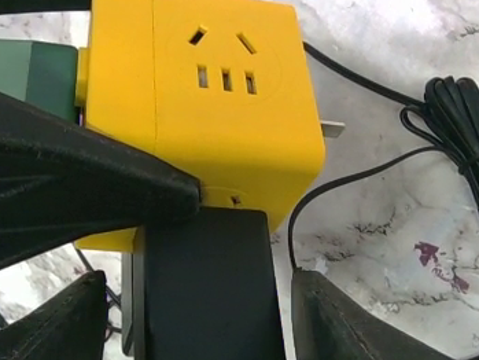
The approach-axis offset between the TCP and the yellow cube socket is 30 mm.
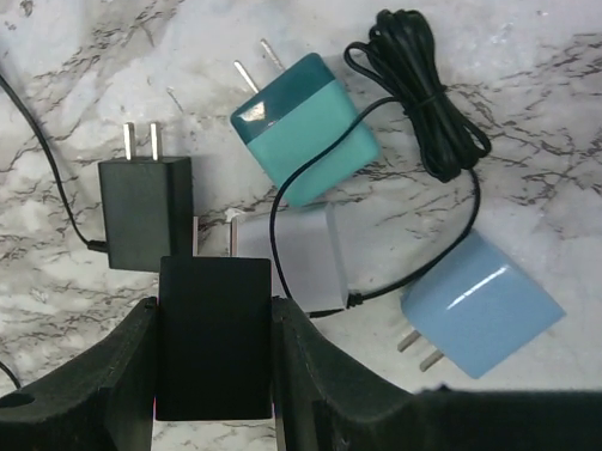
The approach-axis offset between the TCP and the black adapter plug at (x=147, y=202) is 61 mm.
